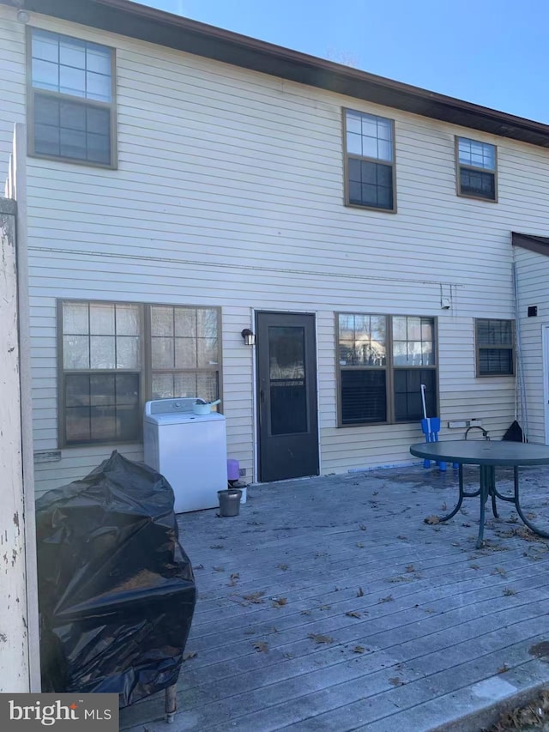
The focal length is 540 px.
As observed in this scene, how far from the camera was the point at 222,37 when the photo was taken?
5.65 meters

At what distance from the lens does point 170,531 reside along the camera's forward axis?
2039mm

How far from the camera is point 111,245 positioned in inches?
217

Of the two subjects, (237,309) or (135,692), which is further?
(237,309)

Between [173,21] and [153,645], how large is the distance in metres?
5.65

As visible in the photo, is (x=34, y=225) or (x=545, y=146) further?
(x=545, y=146)

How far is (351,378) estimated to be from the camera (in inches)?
276

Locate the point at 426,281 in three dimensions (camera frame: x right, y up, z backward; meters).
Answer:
(2.18, 1.20, -7.66)

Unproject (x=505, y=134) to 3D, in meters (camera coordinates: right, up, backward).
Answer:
(3.55, 3.56, -8.24)

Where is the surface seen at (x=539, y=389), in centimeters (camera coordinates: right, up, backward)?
(400, -35, -809)

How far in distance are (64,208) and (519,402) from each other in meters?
6.99

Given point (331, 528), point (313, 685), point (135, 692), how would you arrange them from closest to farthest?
point (135, 692)
point (313, 685)
point (331, 528)

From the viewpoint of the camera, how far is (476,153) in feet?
26.6

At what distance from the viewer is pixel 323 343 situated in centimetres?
678

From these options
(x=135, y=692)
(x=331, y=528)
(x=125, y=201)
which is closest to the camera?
(x=135, y=692)

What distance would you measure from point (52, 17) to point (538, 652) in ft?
20.8

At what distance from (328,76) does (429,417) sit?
4.66 m

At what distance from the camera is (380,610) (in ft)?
9.80

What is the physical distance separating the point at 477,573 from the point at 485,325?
547 centimetres

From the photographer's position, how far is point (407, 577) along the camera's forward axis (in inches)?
136

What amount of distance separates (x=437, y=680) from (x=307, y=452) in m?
4.35

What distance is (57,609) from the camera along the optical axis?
179 centimetres

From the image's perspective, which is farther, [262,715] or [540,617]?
[540,617]
